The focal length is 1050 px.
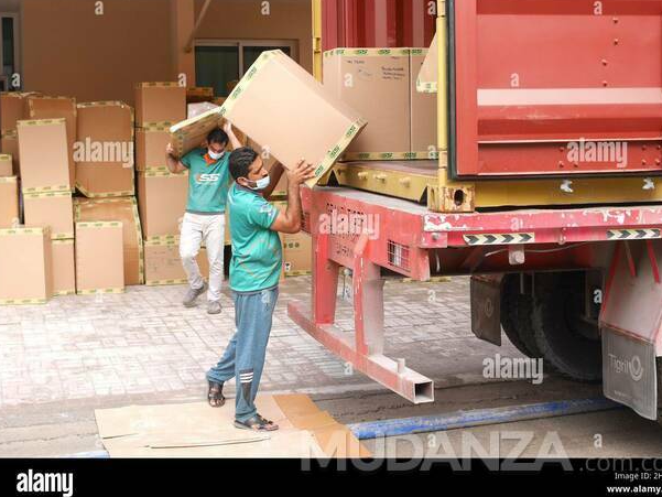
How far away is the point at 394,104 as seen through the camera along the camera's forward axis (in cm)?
667

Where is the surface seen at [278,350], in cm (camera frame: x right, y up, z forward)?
(-43, -83, 851)

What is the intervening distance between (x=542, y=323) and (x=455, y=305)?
119 inches

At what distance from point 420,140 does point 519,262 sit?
1662mm

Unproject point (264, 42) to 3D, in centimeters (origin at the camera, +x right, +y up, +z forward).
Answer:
(-104, 324, 1660)

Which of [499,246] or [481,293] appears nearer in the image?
[499,246]

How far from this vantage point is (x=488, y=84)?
5064mm

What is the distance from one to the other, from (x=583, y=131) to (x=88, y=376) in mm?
4259

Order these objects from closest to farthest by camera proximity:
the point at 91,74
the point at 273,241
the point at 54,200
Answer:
the point at 273,241, the point at 54,200, the point at 91,74

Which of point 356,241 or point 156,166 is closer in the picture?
point 356,241

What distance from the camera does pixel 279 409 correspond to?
674cm

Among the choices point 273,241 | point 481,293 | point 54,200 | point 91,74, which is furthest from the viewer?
point 91,74

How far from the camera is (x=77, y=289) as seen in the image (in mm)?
11179

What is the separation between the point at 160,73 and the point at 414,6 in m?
9.30

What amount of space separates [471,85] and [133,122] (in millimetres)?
7623

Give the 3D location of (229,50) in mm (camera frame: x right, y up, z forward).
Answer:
(-1587, 3105, 16521)

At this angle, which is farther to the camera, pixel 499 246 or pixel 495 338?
pixel 495 338

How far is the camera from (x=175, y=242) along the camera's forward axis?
11766 mm

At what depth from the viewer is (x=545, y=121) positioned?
514 centimetres

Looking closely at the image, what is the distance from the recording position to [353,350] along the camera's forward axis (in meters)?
5.91

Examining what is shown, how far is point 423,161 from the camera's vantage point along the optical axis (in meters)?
6.59

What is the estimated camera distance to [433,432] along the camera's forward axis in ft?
20.6

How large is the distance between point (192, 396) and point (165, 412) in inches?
21.9
